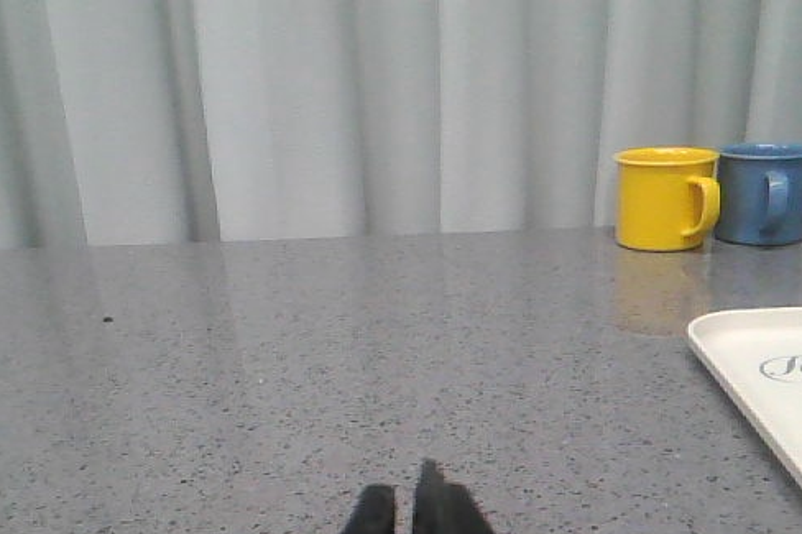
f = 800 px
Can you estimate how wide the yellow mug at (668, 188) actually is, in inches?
That'd be about 3.0 in.
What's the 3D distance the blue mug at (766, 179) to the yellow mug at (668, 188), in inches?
My estimate is 2.7 in.
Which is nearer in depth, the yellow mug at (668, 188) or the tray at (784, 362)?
The tray is the nearer one.
